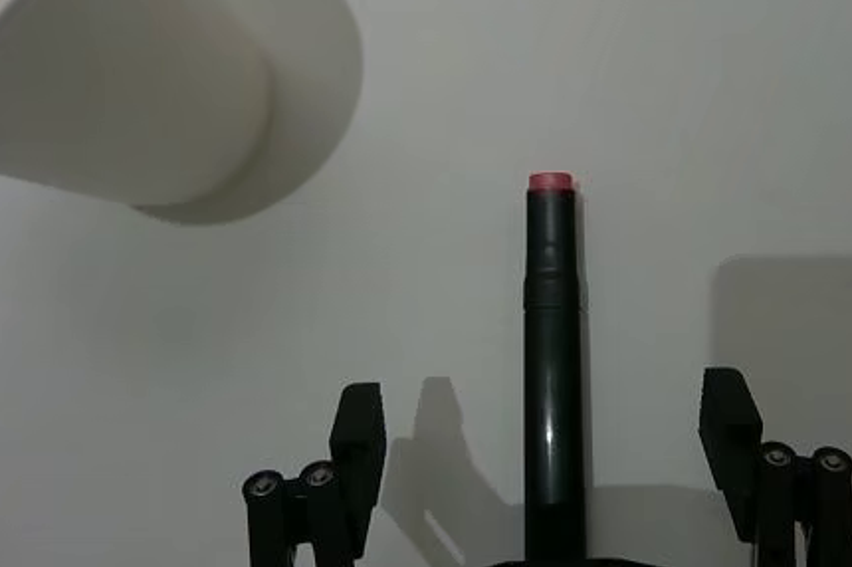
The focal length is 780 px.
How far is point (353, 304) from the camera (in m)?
0.224
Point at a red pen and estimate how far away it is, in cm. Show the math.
Location: (549, 292)
Endpoints: (523, 366), (582, 365)
Apparent size = sqrt((582 - 523)^2 + (366 - 365)^2) = 59 px
Actual size ≈ 1.5 cm
Distance = focal length * actual size / apparent size = 780 * 1.5 / 59 = 19.8 cm
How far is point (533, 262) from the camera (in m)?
0.206
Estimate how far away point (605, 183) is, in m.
0.225
